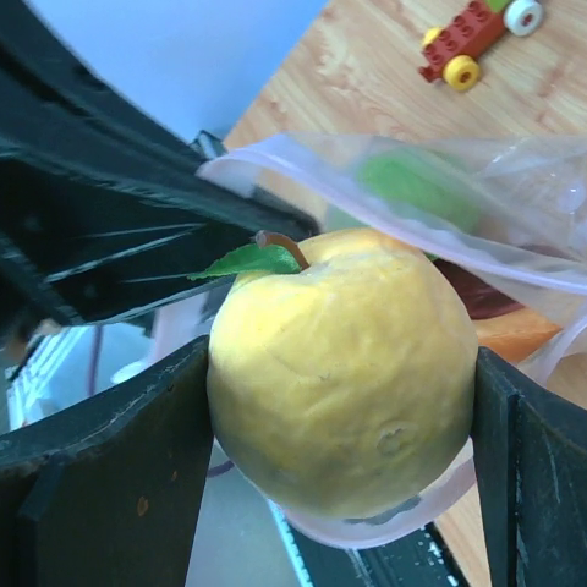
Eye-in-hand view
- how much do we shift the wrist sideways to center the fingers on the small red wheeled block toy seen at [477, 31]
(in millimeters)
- 97 millimeters to the right
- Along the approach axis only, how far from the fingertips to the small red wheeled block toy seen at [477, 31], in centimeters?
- 35.6 centimeters
